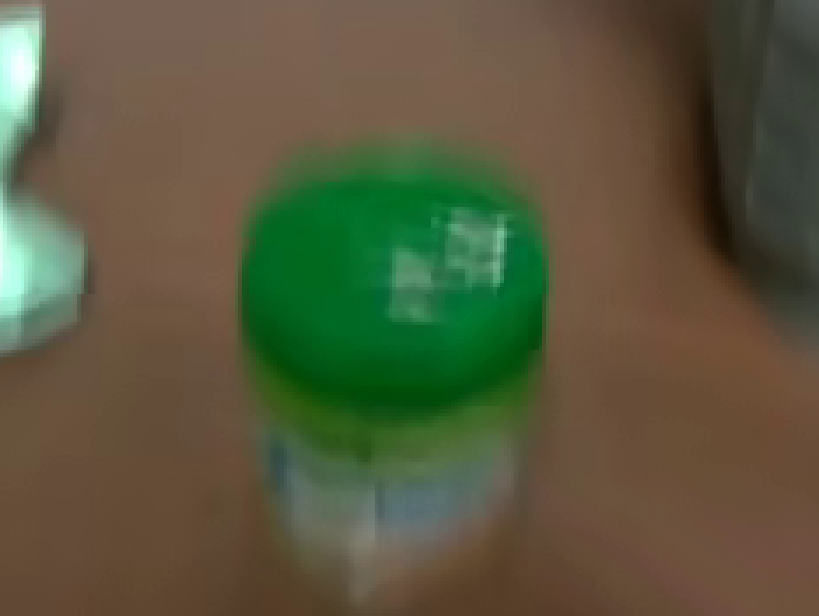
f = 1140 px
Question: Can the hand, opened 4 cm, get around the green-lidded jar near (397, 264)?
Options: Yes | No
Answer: No

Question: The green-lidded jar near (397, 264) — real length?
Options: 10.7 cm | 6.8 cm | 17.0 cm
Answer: 10.7 cm

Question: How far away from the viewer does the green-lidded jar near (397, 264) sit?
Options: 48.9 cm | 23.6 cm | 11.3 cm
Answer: 23.6 cm

